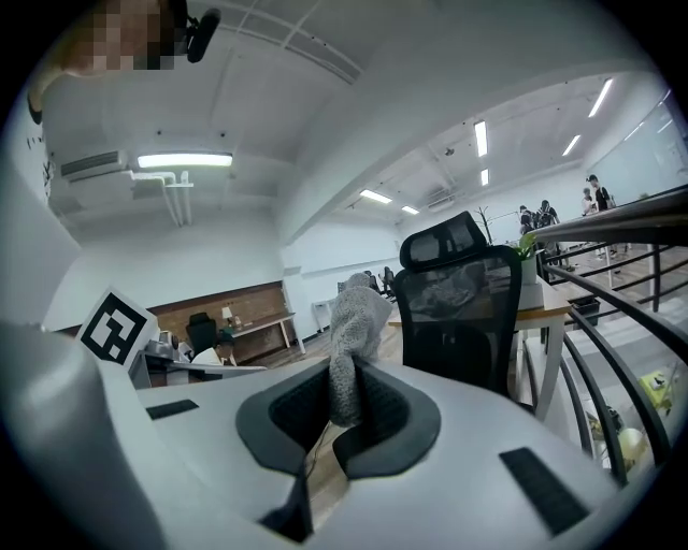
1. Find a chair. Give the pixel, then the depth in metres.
461,305, 0.49 m
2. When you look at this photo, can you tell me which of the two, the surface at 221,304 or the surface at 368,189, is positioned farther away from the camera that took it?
The surface at 368,189.
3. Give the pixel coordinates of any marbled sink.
I don't see the marbled sink anywhere in the frame.
